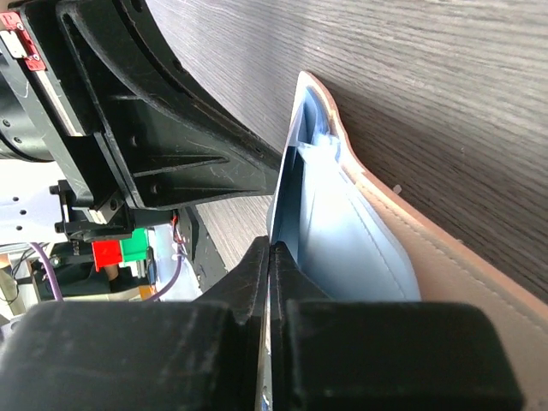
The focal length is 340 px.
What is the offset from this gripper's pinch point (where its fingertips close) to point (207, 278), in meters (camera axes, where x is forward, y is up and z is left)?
(0.260, -0.072, 0.080)

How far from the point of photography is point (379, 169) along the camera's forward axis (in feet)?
0.431

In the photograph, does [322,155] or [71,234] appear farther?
[71,234]

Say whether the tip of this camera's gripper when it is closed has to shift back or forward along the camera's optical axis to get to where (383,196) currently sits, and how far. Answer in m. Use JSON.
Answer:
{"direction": "back", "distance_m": 0.050}

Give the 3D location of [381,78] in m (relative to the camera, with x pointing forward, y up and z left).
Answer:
(0.124, 0.047, -0.039)

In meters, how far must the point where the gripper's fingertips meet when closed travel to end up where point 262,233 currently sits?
0.094

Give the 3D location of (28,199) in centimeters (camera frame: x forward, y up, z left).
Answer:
(38.5, 0.7, 28.6)

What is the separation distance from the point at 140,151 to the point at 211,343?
150 mm

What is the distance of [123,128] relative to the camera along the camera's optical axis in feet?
0.509

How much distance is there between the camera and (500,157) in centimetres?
9.1

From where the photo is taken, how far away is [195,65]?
0.330m

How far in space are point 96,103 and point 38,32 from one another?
31 millimetres

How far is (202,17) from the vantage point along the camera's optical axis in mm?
291

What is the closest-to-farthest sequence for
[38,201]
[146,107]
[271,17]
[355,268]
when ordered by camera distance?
1. [355,268]
2. [146,107]
3. [271,17]
4. [38,201]

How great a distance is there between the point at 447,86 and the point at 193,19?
0.285m

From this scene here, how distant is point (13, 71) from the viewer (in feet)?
0.412

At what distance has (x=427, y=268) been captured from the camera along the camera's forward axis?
0.089 m

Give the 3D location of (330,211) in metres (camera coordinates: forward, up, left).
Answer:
(0.118, -0.002, -0.020)

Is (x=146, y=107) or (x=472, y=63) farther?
(x=146, y=107)

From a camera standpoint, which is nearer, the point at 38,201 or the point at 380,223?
the point at 380,223

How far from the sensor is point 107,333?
0.033 m

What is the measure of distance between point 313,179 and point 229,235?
0.201m

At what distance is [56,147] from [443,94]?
15.5cm

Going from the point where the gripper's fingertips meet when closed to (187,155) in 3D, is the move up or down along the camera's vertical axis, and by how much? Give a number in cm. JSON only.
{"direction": "up", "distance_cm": 4.3}

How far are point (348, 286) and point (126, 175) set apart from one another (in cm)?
11.8

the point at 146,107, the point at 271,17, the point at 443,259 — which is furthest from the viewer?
the point at 271,17

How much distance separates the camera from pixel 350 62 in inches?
5.38
